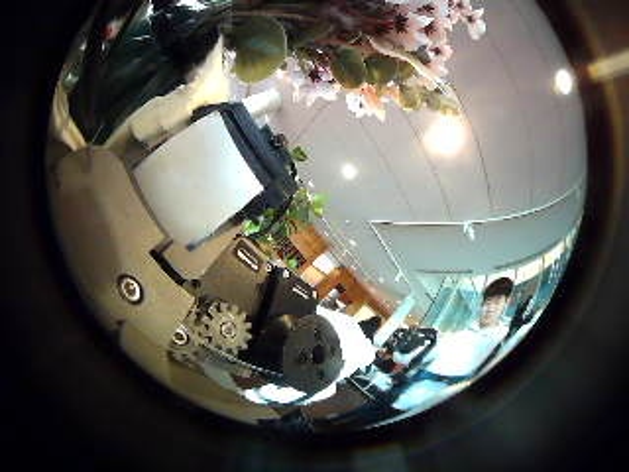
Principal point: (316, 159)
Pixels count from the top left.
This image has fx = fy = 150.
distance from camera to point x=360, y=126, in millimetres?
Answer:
2067 mm
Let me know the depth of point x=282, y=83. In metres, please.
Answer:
3.203 m
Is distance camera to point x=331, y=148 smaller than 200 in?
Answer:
yes
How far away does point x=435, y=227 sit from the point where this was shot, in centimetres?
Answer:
168.3 cm
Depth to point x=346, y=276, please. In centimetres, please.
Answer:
619.8 cm
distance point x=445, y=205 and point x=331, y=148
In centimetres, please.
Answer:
210.8 cm
